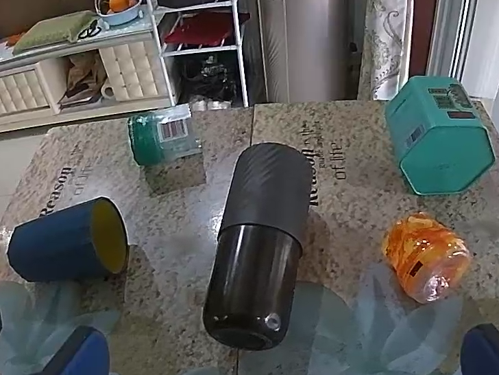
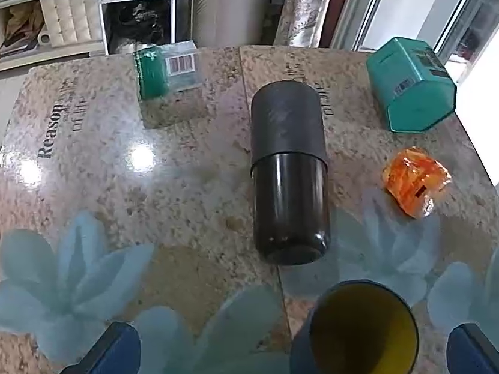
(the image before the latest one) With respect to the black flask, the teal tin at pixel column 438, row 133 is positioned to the right in the frame.
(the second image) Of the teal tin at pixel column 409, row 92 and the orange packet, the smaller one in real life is the orange packet.
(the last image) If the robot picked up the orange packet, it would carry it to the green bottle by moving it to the left in the frame.
